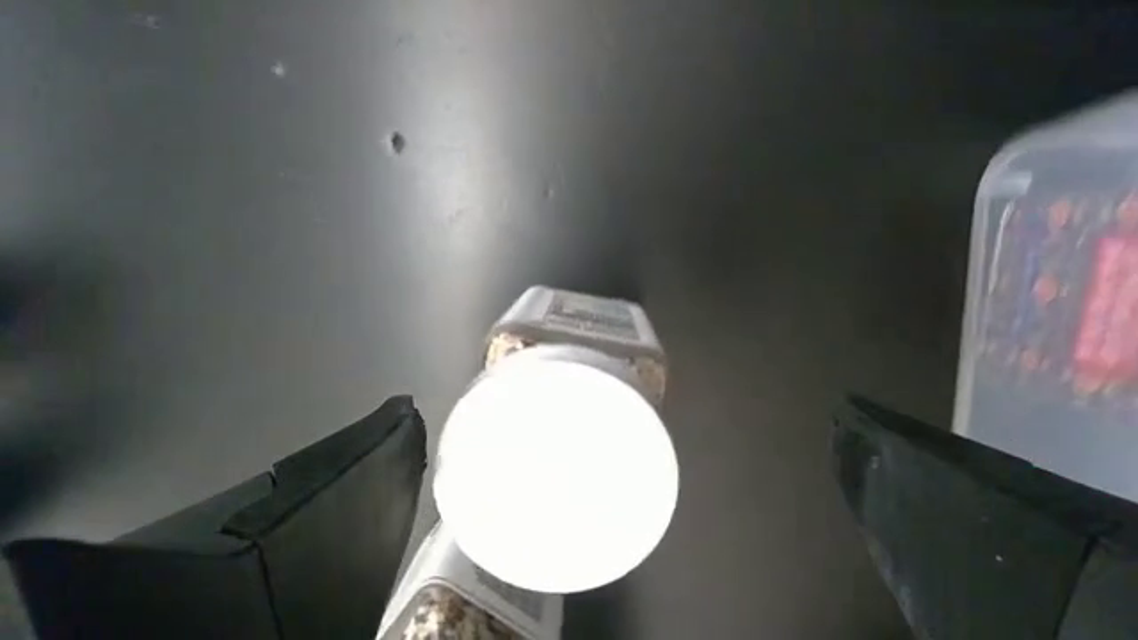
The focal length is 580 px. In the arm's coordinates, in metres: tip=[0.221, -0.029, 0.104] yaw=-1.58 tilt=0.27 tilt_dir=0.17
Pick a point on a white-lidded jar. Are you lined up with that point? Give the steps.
White-lidded jar: at (555, 466)
Spot straight below the gripper: (624, 401)
Gap right in the picture: about -0.016 m
Gap up in the picture: about -0.015 m
Picture right, in the arm's axes = (cos(yaw), sin(yaw)) = (cos(-1.58), sin(-1.58)) = (-0.009, -1.000)
Picture up, in the arm's axes = (-sin(yaw), cos(yaw)) = (1.000, -0.009)
Move = gap right * picture right + gap up * picture up = -0.016 * (-0.009, -1.000) + (-0.015) * (1.000, -0.009) = (-0.015, 0.016) m
New position = tip + move = (0.221, -0.029) + (-0.015, 0.016) = (0.206, -0.013) m
Length of the move = sqrt((-0.015)^2 + 0.016^2) = 0.022 m
Lined up (within 0.02 m)? 0.022 >= 0.02, so no
